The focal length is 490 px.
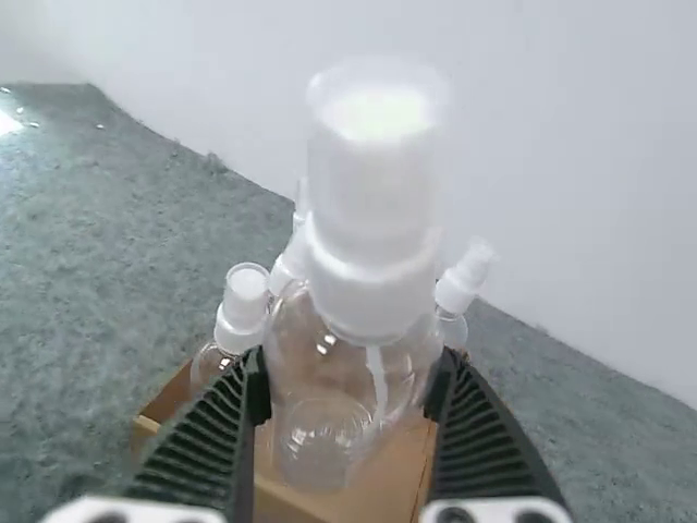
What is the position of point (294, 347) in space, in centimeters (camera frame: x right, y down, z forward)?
(-1.6, 2.1, 12.0)

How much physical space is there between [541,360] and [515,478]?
1.245ft

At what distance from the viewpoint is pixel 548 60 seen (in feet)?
1.252

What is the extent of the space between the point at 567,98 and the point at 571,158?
47 mm

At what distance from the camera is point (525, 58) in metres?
0.389

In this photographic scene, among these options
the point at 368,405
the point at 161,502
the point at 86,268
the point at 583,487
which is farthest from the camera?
the point at 86,268

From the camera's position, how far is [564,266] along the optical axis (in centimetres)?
44.1

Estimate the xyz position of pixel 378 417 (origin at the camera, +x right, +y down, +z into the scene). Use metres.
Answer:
(0.005, 0.040, 0.125)

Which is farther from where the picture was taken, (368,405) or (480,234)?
(480,234)

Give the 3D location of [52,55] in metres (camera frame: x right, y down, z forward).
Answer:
(-0.411, -0.278, 0.658)

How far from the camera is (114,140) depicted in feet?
1.876

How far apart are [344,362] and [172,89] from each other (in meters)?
0.558

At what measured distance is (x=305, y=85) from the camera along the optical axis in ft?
1.617

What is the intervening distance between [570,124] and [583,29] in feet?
0.225

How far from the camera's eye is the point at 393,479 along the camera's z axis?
0.992 feet

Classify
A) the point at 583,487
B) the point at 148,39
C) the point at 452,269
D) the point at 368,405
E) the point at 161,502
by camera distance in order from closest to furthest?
1. the point at 161,502
2. the point at 368,405
3. the point at 452,269
4. the point at 583,487
5. the point at 148,39

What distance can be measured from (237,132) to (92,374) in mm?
332

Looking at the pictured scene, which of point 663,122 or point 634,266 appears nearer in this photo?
point 663,122

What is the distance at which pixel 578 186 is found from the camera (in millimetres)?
408

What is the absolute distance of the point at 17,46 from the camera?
68.6 centimetres

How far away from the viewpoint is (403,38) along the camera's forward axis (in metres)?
0.428

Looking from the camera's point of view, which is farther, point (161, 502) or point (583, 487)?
point (583, 487)

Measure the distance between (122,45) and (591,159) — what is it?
53.9cm
